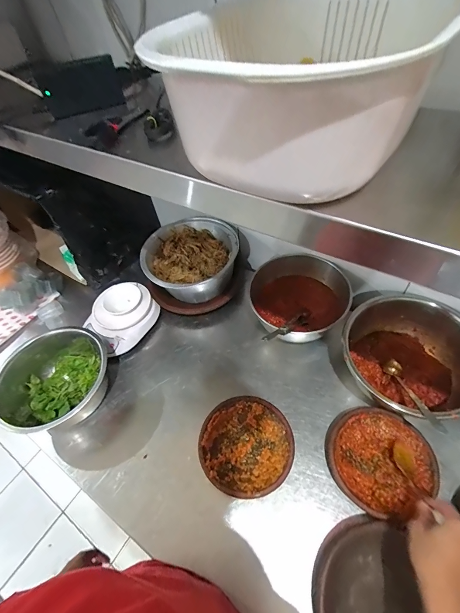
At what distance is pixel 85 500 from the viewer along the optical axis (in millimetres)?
1336

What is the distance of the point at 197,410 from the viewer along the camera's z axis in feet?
1.967

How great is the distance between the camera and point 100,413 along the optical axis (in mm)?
618

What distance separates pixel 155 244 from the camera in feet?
2.420

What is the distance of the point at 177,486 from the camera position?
1.714 feet

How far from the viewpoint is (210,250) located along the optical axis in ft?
2.432

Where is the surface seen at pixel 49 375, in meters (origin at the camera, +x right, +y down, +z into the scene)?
(-0.405, 0.156, 0.670)

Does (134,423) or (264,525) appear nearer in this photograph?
(264,525)

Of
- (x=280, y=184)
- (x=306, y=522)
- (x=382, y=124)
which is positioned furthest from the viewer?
(x=306, y=522)

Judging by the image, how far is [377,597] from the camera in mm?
408

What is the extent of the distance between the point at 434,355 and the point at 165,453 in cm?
57.1

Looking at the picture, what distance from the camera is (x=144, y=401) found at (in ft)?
2.063

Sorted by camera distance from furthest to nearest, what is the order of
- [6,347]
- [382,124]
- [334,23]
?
[6,347], [334,23], [382,124]

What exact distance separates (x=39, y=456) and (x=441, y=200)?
1826 millimetres

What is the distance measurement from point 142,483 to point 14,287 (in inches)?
24.19

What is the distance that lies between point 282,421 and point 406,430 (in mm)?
216

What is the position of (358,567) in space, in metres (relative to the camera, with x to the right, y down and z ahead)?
(0.184, 0.375, 0.428)

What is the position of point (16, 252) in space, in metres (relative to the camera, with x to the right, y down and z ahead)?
(-0.610, -0.154, 0.849)

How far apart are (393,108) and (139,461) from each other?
61.5cm

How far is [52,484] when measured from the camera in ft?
4.508

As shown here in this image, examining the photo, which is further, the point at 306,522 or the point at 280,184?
the point at 306,522

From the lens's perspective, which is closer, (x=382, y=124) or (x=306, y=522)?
(x=382, y=124)

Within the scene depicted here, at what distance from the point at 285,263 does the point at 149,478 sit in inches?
19.75
